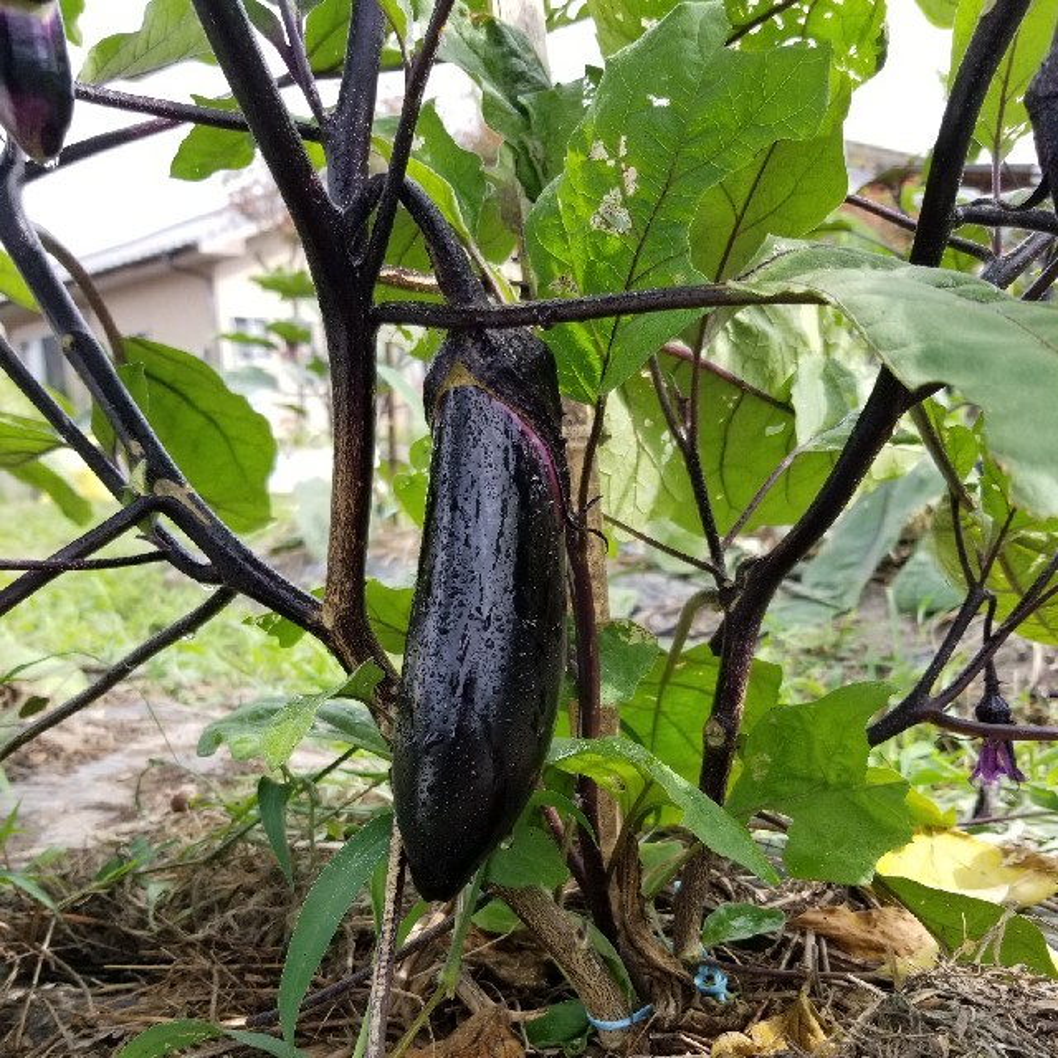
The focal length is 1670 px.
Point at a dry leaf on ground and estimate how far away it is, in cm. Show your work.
Pixel: (872, 933)
Endpoints: (794, 919), (936, 943)
Size in pixels = √((936 − 794)² + (943 − 919)²) = 144 px
Real size ≈ 6.3 cm
Distance from the camera = focal length × real size ÷ size in pixels = 1670 × 6.3 ÷ 144 = 73.1 cm
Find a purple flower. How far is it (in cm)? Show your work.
Pixel: (996, 748)
Endpoints: (992, 690), (996, 782)
Size in pixels = √((996 − 992)² + (782 − 690)²) = 92 px
Real size ≈ 4.0 cm
Distance from the camera = focal length × real size ÷ size in pixels = 1670 × 4.0 ÷ 92 = 72.6 cm
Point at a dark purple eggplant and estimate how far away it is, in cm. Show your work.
Pixel: (483, 609)
Endpoints: (448, 896), (508, 336)
Size in pixels = √((508 − 448)² + (896 − 336)²) = 563 px
Real size ≈ 18.6 cm
Distance from the camera = focal length × real size ÷ size in pixels = 1670 × 18.6 ÷ 563 = 55.2 cm
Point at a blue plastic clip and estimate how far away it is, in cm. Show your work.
Pixel: (624, 1020)
Endpoints: (595, 1027), (653, 1010)
Size in pixels = √((653 − 595)² + (1027 − 1010)²) = 60 px
Real size ≈ 2.4 cm
Distance from the camera = focal length × real size ÷ size in pixels = 1670 × 2.4 ÷ 60 = 66.8 cm
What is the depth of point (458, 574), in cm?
55.0
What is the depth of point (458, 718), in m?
0.540
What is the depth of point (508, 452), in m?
0.554
